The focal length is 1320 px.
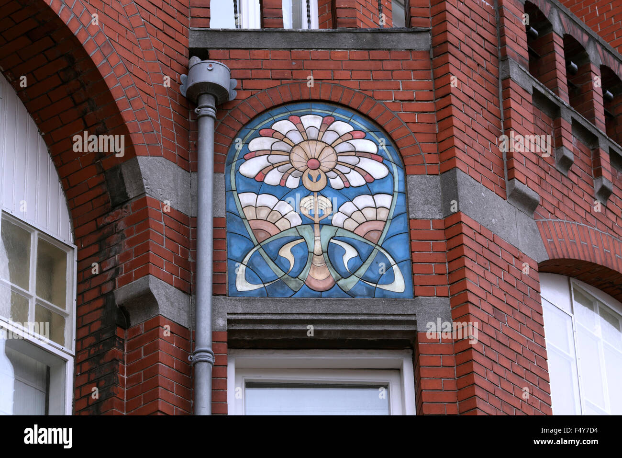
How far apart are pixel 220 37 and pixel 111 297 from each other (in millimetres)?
2437

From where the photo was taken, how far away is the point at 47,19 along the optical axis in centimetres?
980

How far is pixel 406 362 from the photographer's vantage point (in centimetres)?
980

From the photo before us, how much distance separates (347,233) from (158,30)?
2223 mm

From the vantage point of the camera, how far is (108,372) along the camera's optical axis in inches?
366

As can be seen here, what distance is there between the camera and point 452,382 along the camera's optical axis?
30.9 feet

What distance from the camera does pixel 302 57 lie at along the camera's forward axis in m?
10.7

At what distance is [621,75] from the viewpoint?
1272cm

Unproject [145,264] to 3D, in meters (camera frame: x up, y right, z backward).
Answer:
(-0.25, -1.18, -9.46)

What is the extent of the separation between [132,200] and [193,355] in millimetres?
1339

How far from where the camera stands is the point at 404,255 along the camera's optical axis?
9.94 metres

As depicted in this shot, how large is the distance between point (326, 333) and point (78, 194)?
7.10ft

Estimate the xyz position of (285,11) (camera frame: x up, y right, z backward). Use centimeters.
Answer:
(196, -23, -1197)

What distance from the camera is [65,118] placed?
1004cm

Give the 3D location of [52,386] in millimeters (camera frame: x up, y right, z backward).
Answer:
(-1123, -1842, -9430)

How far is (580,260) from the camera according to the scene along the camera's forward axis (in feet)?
36.2

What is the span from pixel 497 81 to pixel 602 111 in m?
1.67

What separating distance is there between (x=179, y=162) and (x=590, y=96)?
13.8 feet
